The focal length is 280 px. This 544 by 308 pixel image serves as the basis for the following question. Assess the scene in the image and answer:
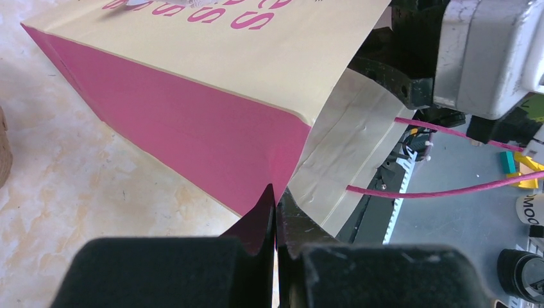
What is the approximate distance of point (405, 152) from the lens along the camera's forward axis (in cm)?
50.0

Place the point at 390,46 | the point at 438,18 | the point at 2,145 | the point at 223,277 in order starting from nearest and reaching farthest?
1. the point at 223,277
2. the point at 438,18
3. the point at 390,46
4. the point at 2,145

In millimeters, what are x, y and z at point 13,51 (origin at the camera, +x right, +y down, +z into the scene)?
(-265, -104, 277)

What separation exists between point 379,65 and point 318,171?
0.082 meters

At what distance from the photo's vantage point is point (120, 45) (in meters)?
0.153

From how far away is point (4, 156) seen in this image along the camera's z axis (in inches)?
8.43

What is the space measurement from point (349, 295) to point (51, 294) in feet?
1.103

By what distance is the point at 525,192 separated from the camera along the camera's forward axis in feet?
2.112

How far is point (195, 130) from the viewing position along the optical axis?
14.2 cm

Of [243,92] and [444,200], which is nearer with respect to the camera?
[243,92]

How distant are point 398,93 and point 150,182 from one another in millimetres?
269

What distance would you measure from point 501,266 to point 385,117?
1.815ft

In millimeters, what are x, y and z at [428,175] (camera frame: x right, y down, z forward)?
(286, 40, 519)

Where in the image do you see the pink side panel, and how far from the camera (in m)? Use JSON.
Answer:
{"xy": [192, 128], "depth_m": 0.144}

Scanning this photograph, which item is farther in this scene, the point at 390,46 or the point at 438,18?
the point at 390,46

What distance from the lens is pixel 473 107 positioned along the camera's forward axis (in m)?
0.099

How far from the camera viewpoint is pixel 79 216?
27.6cm

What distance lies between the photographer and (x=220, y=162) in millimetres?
149
